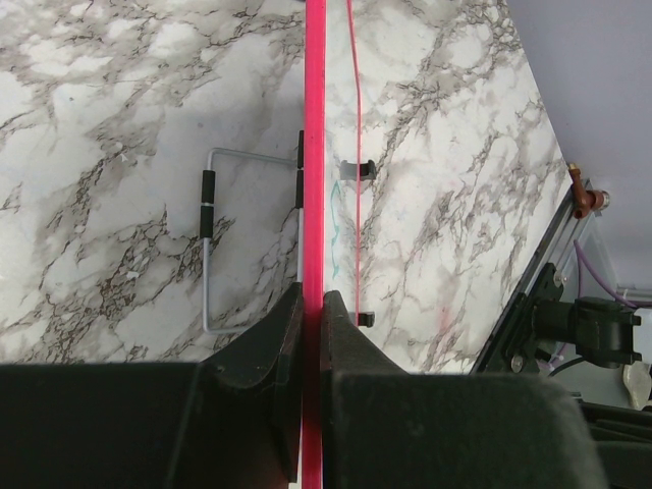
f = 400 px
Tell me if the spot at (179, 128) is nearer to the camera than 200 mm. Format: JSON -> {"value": false}
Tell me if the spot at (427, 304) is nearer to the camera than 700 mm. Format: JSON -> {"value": true}
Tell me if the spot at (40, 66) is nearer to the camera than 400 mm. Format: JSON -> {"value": true}
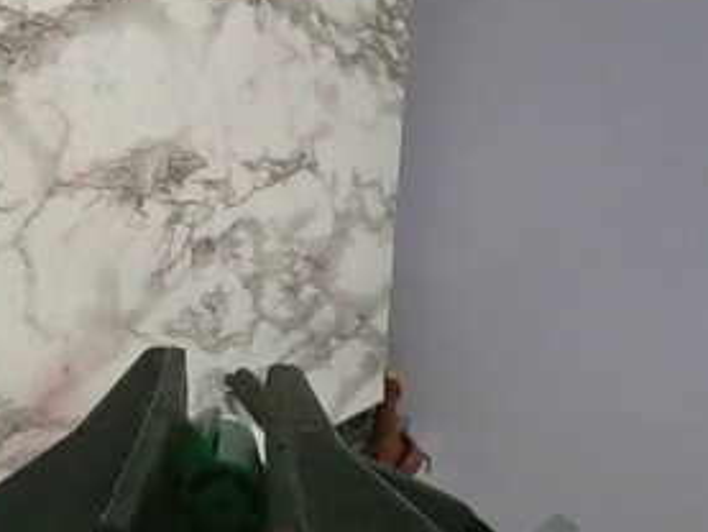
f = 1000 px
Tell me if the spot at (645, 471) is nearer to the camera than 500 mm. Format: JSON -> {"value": false}
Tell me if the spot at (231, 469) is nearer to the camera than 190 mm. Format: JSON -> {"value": true}
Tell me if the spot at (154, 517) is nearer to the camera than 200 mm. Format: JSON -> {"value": true}
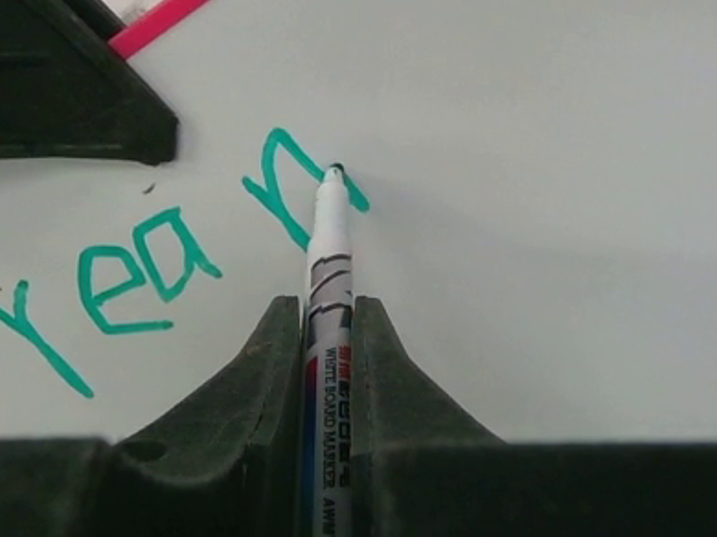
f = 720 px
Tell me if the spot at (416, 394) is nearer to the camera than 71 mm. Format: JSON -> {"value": false}
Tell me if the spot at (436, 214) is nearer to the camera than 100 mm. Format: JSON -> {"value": false}
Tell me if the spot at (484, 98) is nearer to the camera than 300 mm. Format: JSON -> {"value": true}
